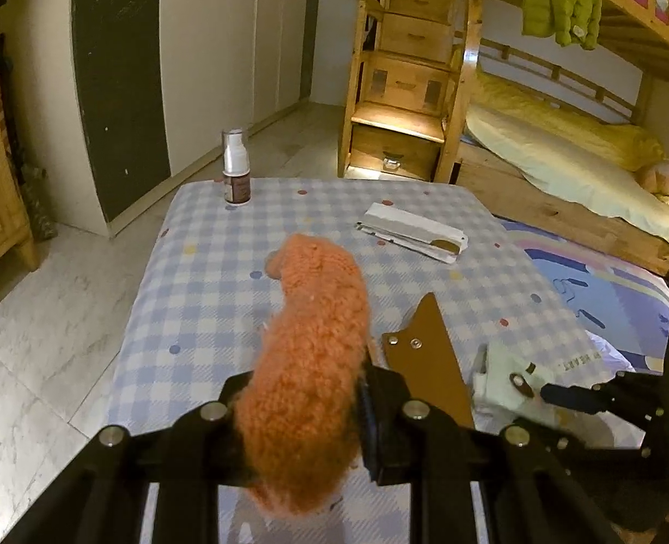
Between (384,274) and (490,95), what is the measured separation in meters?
2.103

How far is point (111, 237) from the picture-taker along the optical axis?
0.975 metres

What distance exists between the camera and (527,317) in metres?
0.301

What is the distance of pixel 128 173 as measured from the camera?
963 mm

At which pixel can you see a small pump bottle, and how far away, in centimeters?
(236,167), 36.8 centimeters

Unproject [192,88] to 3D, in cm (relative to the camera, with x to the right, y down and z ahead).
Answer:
(-56.9, -75.3, 113.2)

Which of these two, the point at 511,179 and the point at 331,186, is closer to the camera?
the point at 331,186

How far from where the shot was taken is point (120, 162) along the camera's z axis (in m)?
0.905

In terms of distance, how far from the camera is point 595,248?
1.287 metres

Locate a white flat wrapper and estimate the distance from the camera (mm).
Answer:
(415, 233), 370 mm

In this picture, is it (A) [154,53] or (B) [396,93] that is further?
(B) [396,93]

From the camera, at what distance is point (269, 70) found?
174.0 centimetres

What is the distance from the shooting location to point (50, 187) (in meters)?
0.871

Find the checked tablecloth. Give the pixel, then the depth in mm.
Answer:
(206, 292), 282 mm

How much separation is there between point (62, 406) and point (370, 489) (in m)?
0.740

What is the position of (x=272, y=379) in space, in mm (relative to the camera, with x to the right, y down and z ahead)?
(-16, 28, 83)

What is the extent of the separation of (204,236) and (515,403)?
334mm

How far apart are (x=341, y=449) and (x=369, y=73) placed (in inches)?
67.80

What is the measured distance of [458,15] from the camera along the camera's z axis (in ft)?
6.159

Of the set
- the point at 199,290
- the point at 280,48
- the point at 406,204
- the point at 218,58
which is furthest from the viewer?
the point at 280,48
